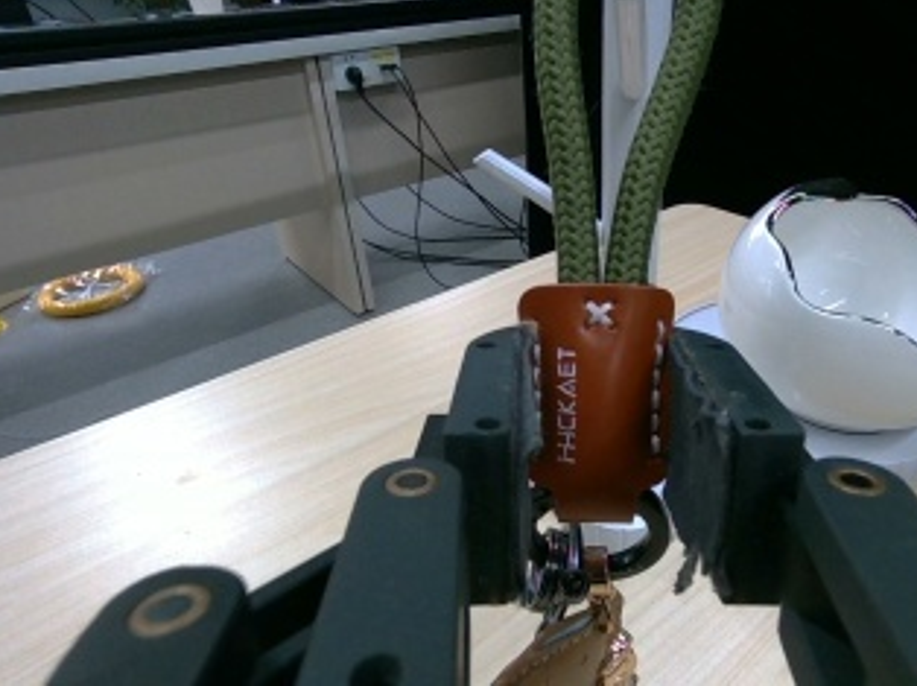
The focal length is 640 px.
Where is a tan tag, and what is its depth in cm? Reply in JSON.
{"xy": [603, 322], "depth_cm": 9.6}
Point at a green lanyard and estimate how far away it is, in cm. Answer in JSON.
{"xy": [681, 54], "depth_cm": 10.1}
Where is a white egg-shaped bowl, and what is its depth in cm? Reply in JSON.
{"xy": [857, 337], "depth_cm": 26.0}
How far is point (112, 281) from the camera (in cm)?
187.4
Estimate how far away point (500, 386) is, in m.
0.083
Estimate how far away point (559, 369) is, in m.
0.097
